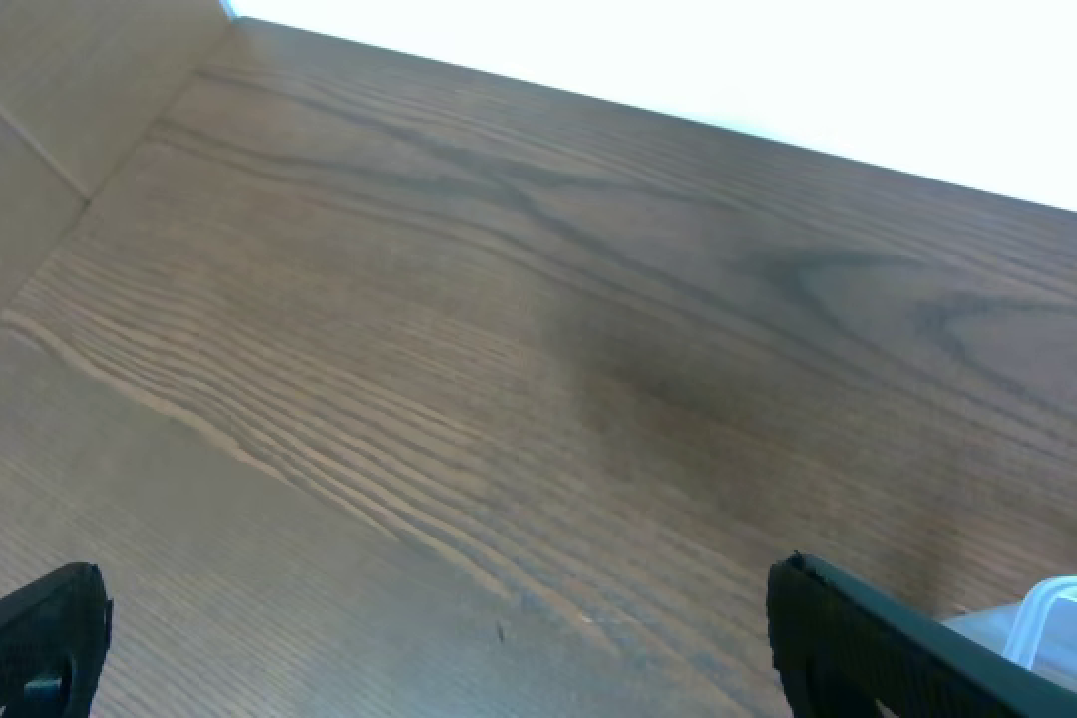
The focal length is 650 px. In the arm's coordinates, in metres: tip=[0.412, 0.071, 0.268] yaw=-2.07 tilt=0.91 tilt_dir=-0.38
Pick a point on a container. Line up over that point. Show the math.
Container: pixel (1050, 613)
Where the gripper would land: (532, 649)
Offset right in the image ≈ 0.187 m
Offset up in the image ≈ 0.010 m
Image right, in the arm's axes = (cos(yaw), sin(yaw)) = (cos(-2.07), sin(-2.07)) = (-0.479, -0.878)
Image up, in the arm's axes = (-sin(yaw), cos(yaw)) = (0.878, -0.479)
Move = offset right · image right + offset up · image up = 0.187 · (-0.479, -0.878) + 0.010 · (0.878, -0.479) = (-0.081, -0.169) m
New position = tip + move = (0.412, 0.071) + (-0.081, -0.169) = (0.331, -0.098) m
Distance to move = √((-0.081)² + (-0.169)²) = 0.187 m
Lined up before moving (within 0.02 m)? 0.187 ≥ 0.02, so no
